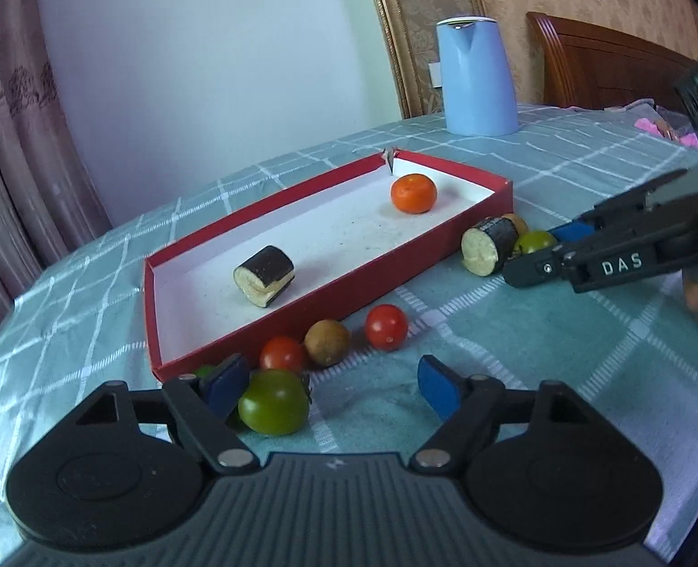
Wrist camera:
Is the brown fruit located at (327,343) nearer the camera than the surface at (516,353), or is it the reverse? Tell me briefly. Looks like the surface at (516,353).
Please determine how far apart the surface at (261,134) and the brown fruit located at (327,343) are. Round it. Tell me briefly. roughly 111 cm
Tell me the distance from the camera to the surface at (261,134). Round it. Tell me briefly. Looks like 109 cm.
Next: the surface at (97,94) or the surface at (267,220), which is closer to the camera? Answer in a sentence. It's the surface at (267,220).
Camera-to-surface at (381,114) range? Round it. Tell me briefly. Maybe 111 cm.
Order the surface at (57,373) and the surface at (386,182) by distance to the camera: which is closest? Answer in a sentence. The surface at (57,373) is nearer.
